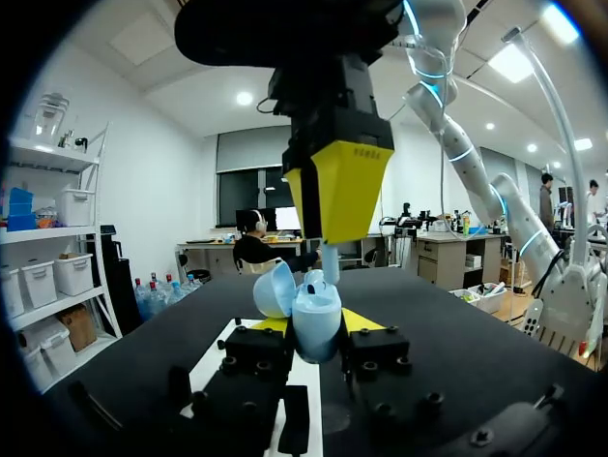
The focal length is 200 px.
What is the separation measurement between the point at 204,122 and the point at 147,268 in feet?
6.88

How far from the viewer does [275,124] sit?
2832 millimetres

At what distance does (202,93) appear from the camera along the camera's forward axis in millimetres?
1747

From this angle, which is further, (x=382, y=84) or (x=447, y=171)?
(x=447, y=171)

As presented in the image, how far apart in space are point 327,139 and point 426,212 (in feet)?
6.65

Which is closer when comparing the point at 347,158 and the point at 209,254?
the point at 347,158

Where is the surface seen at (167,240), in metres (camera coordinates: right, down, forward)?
(-1.731, 0.140, 2.160)

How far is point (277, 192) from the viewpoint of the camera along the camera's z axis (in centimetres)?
307.9

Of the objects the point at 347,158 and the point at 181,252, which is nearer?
the point at 347,158

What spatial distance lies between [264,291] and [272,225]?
2548 mm

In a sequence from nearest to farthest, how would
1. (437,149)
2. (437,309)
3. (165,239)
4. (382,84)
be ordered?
(437,309), (382,84), (165,239), (437,149)

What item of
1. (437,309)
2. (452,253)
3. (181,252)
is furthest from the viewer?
(181,252)

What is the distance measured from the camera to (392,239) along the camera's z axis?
2.12 metres

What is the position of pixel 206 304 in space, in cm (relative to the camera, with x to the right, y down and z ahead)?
(-23.4, 17.8, 42.1)

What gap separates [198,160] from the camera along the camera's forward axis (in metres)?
2.90

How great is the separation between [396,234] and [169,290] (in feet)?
7.41

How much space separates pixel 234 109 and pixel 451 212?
11.909ft

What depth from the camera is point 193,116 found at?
218.8 centimetres

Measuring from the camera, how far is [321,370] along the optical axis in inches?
8.05

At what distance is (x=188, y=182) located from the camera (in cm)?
263.0

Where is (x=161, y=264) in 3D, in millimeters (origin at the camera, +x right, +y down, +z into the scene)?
(-1732, 423, 2006)

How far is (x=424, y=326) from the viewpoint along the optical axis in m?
0.27

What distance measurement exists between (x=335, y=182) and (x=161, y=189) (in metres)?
2.72
